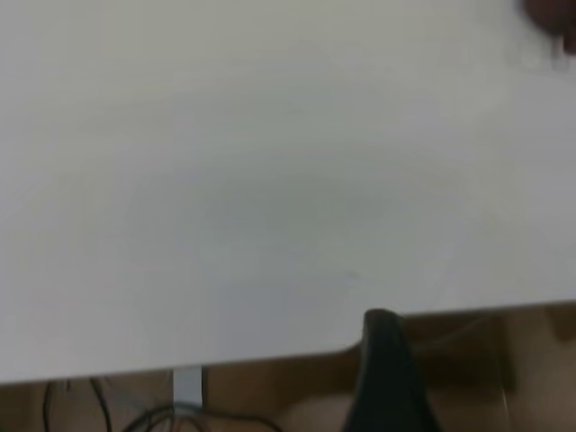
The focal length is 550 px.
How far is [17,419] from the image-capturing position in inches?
46.83

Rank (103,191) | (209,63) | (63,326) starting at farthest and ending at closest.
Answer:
1. (209,63)
2. (103,191)
3. (63,326)

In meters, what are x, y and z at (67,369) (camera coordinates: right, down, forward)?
(-0.183, 0.118, 0.448)

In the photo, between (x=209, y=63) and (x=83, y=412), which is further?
(x=83, y=412)

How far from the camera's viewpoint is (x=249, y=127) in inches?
20.36

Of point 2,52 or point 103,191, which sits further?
point 2,52

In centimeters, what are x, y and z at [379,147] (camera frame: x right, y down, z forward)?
(7.9, -7.0, 50.8)

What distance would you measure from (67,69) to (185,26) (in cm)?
12.2

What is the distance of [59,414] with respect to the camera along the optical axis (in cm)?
118.9

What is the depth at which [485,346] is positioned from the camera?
120.7cm

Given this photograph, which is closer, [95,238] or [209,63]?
[95,238]

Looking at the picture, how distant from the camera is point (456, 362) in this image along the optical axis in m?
1.20

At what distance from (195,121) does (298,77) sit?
0.11 metres

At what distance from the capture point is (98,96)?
52.9 centimetres

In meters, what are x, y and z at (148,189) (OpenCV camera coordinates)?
(-0.132, -0.030, 0.498)

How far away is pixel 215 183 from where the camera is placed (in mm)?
499

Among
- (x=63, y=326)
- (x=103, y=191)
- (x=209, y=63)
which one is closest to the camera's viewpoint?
(x=63, y=326)

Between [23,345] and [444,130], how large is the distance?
0.41 metres

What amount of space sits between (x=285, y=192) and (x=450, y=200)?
146 millimetres

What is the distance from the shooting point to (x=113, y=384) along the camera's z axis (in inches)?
46.31

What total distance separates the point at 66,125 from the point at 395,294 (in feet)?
1.11

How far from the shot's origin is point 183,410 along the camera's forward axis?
1.15 metres

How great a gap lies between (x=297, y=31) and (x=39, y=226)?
305 millimetres
